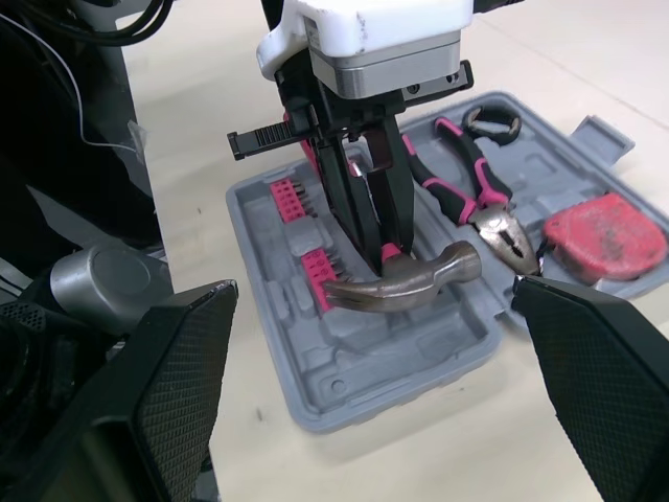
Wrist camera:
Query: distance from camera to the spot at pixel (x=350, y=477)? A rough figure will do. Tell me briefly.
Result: It's 202 mm away.
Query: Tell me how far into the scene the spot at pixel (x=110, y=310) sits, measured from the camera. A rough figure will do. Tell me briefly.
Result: About 369 mm from the camera.
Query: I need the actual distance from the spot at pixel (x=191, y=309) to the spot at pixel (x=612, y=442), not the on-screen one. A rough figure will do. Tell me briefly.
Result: Best guess: 76 mm.
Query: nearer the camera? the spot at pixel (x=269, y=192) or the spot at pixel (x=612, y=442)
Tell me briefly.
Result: It's the spot at pixel (x=612, y=442).
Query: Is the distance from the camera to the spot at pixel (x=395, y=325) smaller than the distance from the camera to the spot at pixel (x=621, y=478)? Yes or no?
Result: no
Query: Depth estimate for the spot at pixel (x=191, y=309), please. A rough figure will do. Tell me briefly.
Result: It's 76 mm away.
